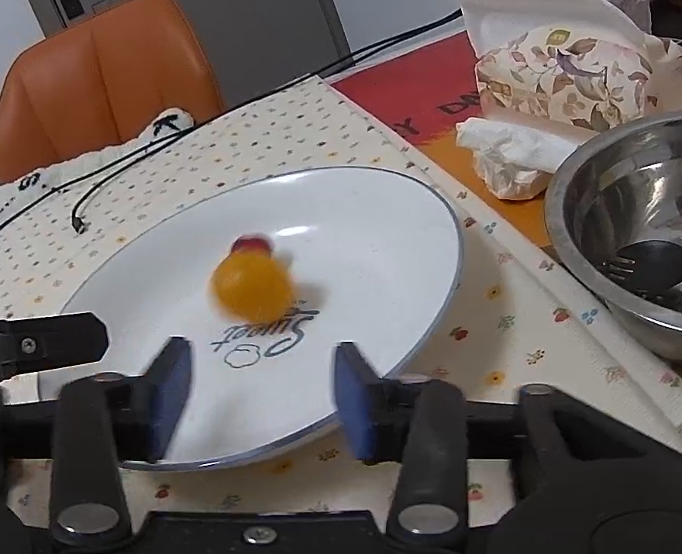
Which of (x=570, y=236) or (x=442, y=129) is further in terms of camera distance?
(x=442, y=129)

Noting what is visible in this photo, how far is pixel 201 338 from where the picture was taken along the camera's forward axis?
29.2cm

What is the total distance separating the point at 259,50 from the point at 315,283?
1.626m

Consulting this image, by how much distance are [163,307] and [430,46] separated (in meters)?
0.437

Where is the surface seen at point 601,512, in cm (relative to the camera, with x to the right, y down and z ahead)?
(3.1, 2.8, 5.9)

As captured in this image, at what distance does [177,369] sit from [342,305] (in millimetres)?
164

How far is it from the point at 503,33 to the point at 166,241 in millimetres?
249

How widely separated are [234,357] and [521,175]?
179 millimetres

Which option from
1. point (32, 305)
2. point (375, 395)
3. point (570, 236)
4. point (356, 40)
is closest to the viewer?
point (375, 395)

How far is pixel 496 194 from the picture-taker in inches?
12.47

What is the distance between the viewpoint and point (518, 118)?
0.361m

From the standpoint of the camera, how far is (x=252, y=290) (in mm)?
269

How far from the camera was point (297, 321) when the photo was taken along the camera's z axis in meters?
0.280

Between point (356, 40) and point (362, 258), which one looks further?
point (356, 40)

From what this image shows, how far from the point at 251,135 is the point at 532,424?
1.596 ft

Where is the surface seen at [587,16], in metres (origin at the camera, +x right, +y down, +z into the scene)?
(0.146, -0.142, 0.286)

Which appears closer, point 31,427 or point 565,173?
point 31,427

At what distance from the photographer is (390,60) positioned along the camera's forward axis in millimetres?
592

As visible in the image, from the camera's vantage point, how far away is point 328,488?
0.205 meters

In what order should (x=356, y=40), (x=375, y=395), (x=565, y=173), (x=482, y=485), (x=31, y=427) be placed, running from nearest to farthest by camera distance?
(x=31, y=427) < (x=375, y=395) < (x=482, y=485) < (x=565, y=173) < (x=356, y=40)

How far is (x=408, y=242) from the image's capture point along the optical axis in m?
0.276

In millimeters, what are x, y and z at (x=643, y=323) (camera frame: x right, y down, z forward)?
(101, 18, 174)

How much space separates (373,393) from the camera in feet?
0.338
